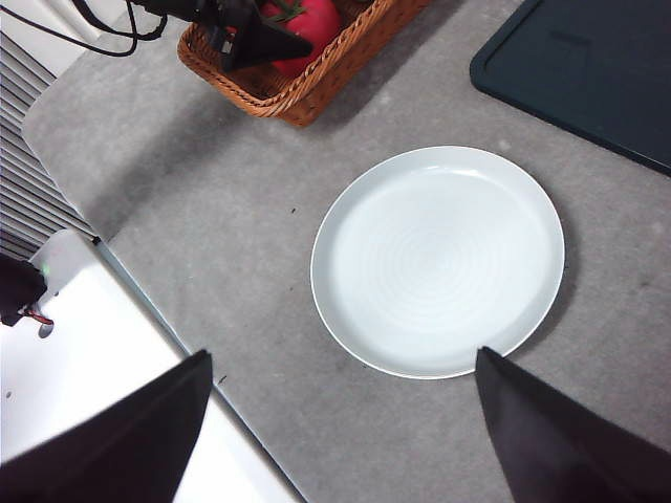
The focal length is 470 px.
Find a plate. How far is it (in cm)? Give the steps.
Position in the image: (436, 264)
Edges: (321, 319), (551, 204)
Size in pixels = sqrt((551 - 321)**2 + (319 - 204)**2) = 257 px
Actual size ~ 18.5 cm
Distance from the camera = focal length * actual size / size in pixels = 470 * 18.5 / 257 = 33.8 cm
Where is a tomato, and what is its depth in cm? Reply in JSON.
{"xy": [312, 20], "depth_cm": 42.5}
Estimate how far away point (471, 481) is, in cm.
29.3
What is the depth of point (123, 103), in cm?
60.3
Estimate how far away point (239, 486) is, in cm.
34.3
